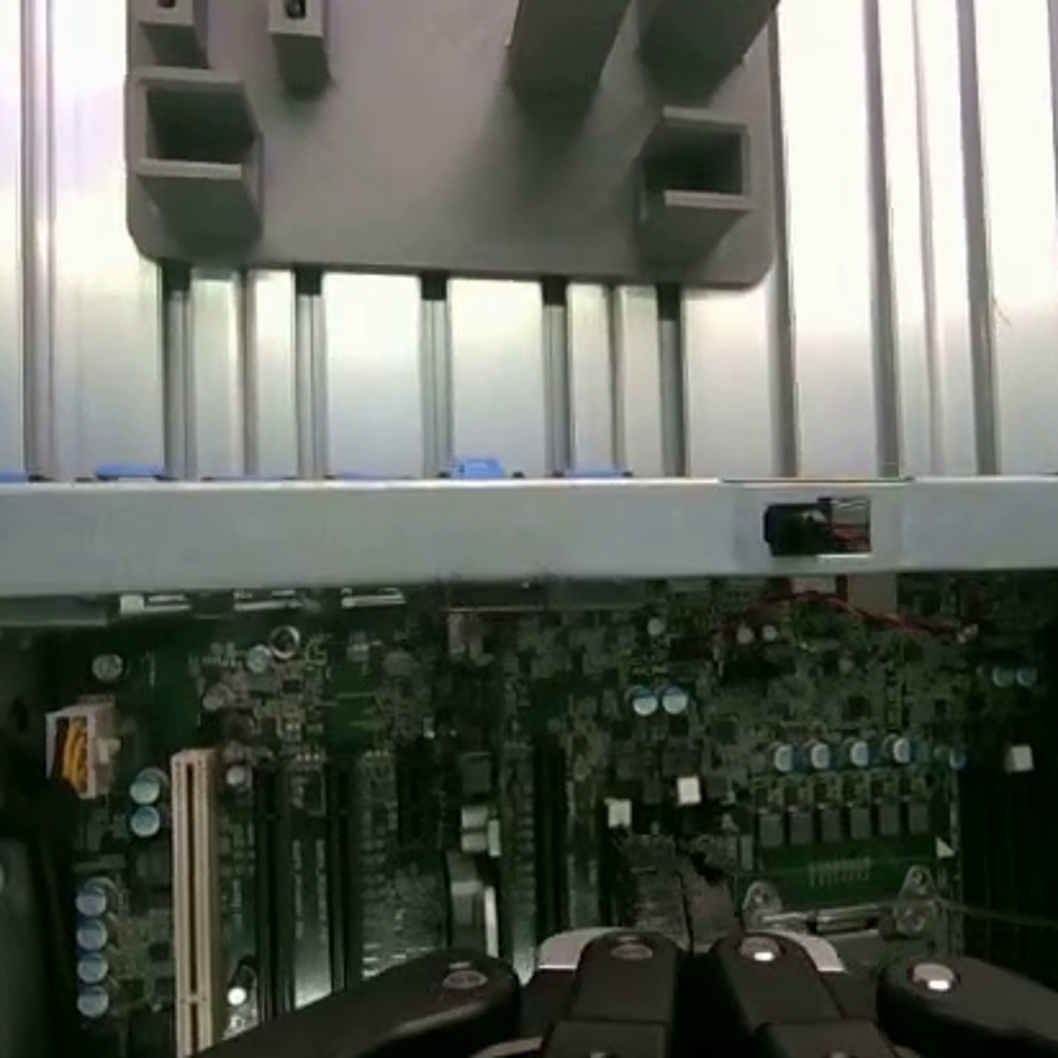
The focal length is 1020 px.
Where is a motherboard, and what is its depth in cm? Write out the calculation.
Location: (332, 789)
Opposite edges: (73, 853), (1046, 710)
Apparent size = sqrt((1046 - 73)^2 + (853 - 710)^2) = 983 px
Real size ≈ 30.9 cm
Distance = focal length * real size / apparent size = 1020 * 30.9 / 983 = 32.1 cm
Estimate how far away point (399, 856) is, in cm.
30.1
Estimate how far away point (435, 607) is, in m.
0.307
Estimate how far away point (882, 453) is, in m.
0.363
